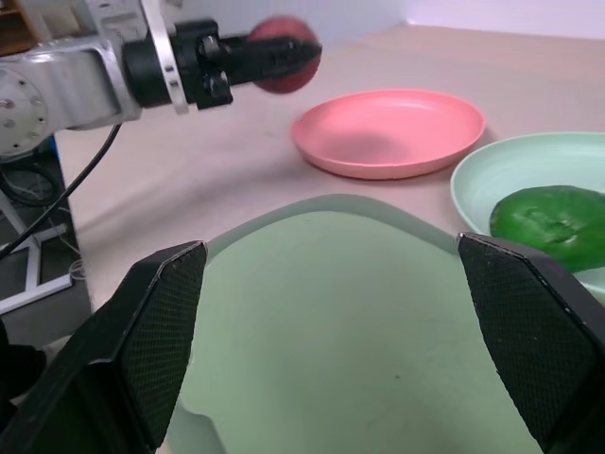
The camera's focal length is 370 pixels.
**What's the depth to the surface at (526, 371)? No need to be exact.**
approx. 7 cm

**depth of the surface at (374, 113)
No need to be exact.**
approx. 46 cm

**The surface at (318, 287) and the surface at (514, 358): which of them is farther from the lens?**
the surface at (318, 287)

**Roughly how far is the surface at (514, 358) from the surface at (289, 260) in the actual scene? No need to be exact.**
approx. 20 cm

